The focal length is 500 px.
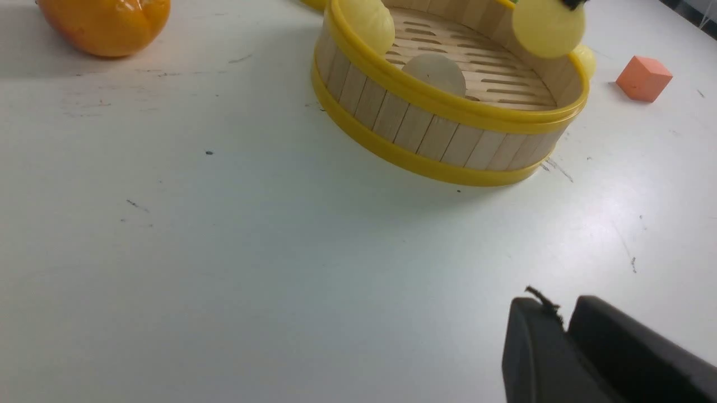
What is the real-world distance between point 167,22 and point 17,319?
0.915 feet

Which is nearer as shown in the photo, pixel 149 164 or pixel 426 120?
pixel 149 164

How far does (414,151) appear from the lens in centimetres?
36.7

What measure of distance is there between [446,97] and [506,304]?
13.9 centimetres

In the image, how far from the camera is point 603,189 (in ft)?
1.42

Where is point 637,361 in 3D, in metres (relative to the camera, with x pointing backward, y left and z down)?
(-0.090, -0.049, 0.027)

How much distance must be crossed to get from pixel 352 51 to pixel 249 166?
0.11 metres

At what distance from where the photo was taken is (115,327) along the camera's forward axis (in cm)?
23.6

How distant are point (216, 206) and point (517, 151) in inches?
8.48

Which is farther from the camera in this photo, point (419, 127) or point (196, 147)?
point (419, 127)

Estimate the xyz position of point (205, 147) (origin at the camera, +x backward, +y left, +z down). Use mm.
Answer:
(-333, 102, -40)

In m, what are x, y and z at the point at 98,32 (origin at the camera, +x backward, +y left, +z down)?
(-0.331, 0.171, -0.114)

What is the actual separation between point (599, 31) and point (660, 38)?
0.413 feet

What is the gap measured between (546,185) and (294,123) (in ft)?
0.68

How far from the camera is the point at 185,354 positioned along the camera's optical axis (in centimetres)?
23.6

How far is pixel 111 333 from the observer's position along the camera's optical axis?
0.23 m

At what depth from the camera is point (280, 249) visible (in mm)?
293

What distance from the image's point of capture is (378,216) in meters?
0.34

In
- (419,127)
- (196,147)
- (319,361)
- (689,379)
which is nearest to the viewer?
(689,379)

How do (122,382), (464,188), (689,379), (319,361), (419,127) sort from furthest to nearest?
(464,188)
(419,127)
(319,361)
(122,382)
(689,379)

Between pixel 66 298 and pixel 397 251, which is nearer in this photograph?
pixel 66 298

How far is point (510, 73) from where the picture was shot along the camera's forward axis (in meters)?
0.47

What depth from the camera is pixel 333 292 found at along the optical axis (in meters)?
0.28
